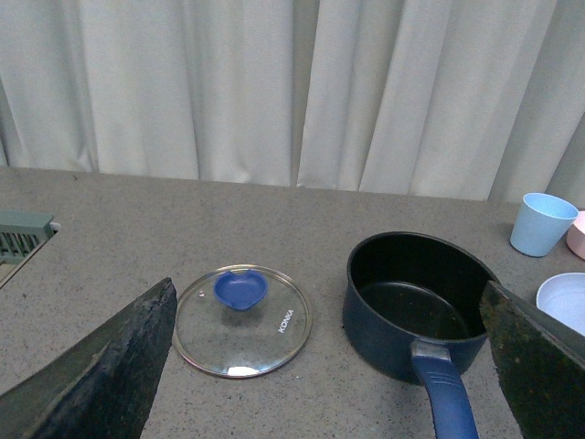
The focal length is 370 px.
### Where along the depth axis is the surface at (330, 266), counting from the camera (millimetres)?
535

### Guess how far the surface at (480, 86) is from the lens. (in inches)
24.0

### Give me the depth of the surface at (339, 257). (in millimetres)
556

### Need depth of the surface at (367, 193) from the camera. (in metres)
0.731

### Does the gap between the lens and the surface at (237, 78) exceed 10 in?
Yes.

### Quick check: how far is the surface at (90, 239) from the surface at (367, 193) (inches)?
19.7

